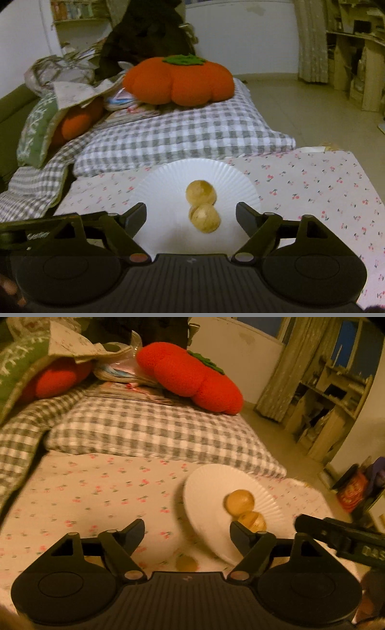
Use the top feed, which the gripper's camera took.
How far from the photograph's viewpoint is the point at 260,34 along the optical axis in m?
1.614

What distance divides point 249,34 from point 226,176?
213.9 centimetres

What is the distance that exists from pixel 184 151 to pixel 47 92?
27.47 inches

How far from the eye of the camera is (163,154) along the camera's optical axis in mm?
428

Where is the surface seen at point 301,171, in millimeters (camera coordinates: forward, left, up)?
(324, -230, -17)

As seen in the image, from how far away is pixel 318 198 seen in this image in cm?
26.5

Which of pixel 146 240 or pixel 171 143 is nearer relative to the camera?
pixel 146 240

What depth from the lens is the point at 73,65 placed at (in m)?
0.839

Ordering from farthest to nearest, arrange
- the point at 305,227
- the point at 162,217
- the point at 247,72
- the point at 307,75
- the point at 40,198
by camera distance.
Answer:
the point at 247,72 → the point at 307,75 → the point at 40,198 → the point at 162,217 → the point at 305,227

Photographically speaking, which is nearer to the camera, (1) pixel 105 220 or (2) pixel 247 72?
(1) pixel 105 220

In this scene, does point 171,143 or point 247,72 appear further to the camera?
point 247,72

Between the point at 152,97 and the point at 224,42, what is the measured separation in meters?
1.896

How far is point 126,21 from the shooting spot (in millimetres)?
942

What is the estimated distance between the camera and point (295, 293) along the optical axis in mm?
35

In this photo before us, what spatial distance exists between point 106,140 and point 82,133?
0.774 feet

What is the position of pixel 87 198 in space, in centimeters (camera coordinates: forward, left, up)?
(40.6, 27.1, -9.1)

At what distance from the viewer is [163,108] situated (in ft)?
1.850

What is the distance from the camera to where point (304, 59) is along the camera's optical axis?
1.524 meters

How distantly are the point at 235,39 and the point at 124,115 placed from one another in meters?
1.915

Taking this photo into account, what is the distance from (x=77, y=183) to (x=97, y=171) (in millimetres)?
86

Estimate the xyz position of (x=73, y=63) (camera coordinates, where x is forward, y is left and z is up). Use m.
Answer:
(0.847, 0.771, 0.654)

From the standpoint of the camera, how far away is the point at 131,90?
1.640ft

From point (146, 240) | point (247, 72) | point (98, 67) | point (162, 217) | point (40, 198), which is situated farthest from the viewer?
point (247, 72)
